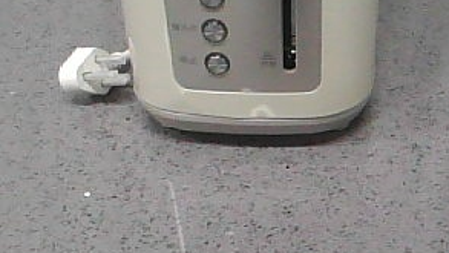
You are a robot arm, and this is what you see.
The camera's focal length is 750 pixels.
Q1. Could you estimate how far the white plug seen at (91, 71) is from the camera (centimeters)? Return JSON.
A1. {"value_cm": 49}

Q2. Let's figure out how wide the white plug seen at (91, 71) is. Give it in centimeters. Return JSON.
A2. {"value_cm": 4}

